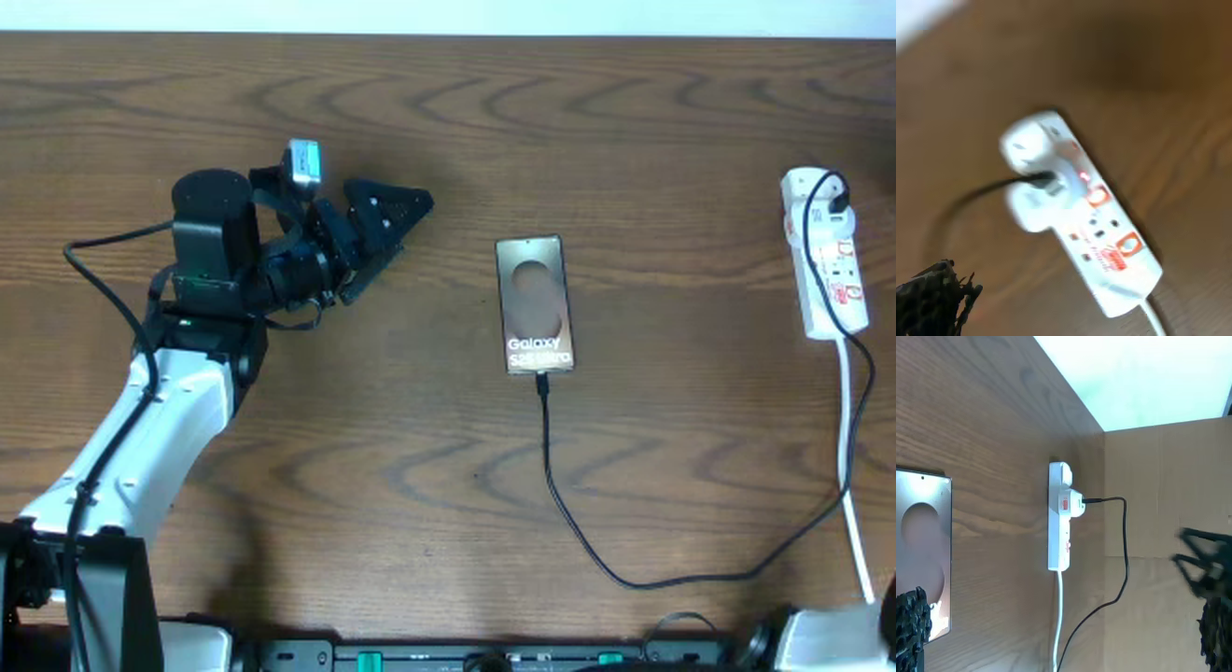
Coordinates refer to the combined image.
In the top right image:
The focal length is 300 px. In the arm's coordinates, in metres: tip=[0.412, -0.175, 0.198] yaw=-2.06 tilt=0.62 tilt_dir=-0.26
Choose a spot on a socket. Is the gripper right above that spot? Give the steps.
Socket: pixel (1083, 229)
Where the gripper would land: (1133, 241)
Offset right in the picture ~ -0.047 m
Offset up in the picture ~ 0.010 m
Picture right, in the arm's axes = (cos(yaw), sin(yaw)) = (cos(-2.06), sin(-2.06)) = (-0.470, -0.883)
Picture up, in the arm's axes = (-sin(yaw), cos(yaw)) = (0.883, -0.470)
Move = offset right * picture right + offset up * picture up = -0.047 * (-0.470, -0.883) + 0.010 * (0.883, -0.470) = (0.031, 0.037) m
Target = tip + move = (0.412, -0.175) + (0.031, 0.037) = (0.443, -0.138) m
Length of the move = sqrt(0.031**2 + 0.037**2) = 0.048 m
Lined up (within 0.02 m)? 0.048 >= 0.02, so no
